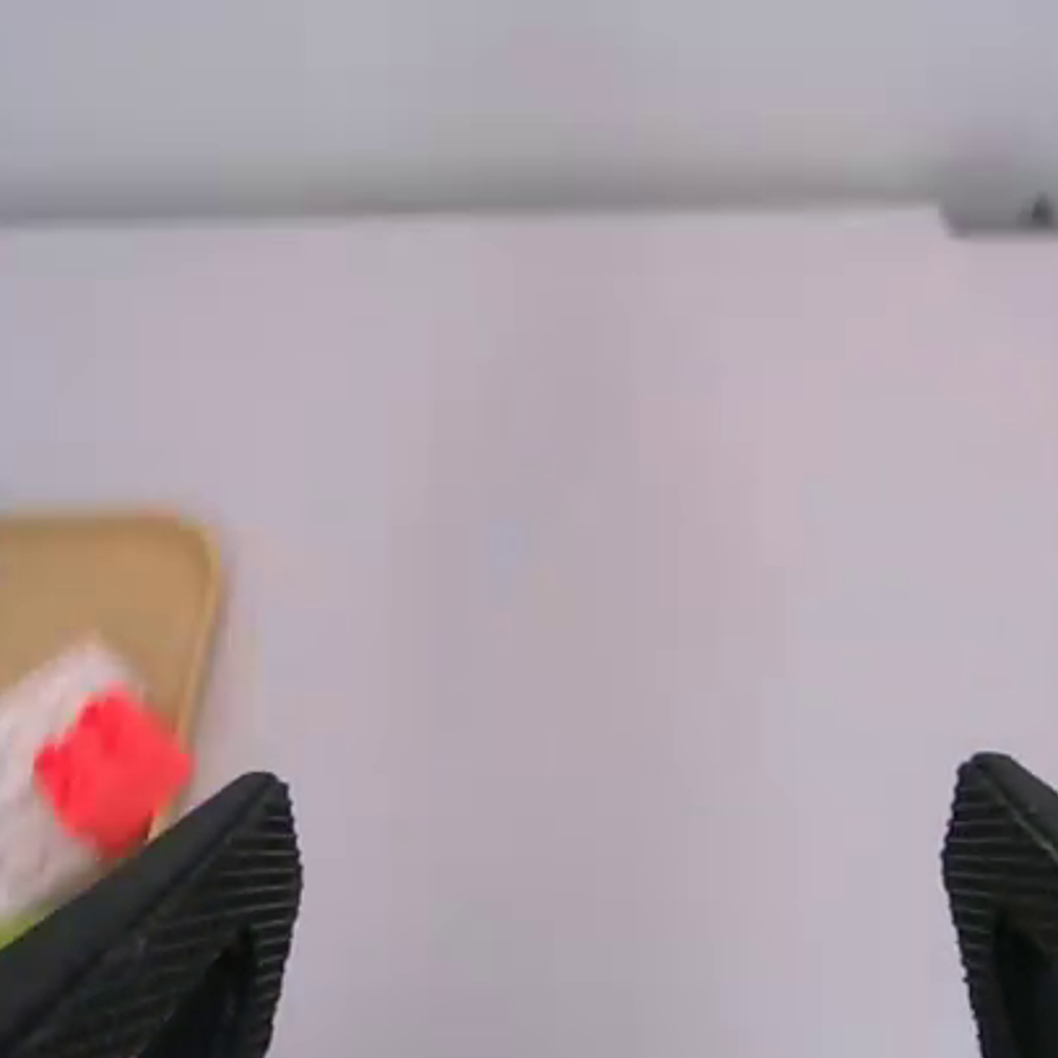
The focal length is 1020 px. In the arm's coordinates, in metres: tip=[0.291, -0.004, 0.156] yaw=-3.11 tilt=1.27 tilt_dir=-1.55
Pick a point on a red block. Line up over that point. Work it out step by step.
Red block: at (115, 770)
Spot straight below the gripper: below the picture
Error right in the picture ≈ -0.137 m
Error up in the picture ≈ 0.096 m
Picture right, in the arm's axes = (cos(yaw), sin(yaw)) = (cos(-3.11), sin(-3.11)) = (-1.000, -0.032)
Picture up, in the arm's axes = (-sin(yaw), cos(yaw)) = (0.032, -1.000)
Move = error right × picture right + error up × picture up = -0.137 × (-1.000, -0.032) + 0.096 × (0.032, -1.000) = (0.140, -0.092) m
Target = tip + move = (0.291, -0.004) + (0.140, -0.092) = (0.431, -0.096) m
Distance to move = √(0.140² + (-0.092)²) = 0.168 m
Lined up to begin with (within 0.02 m)? 0.168 ≥ 0.02, so no
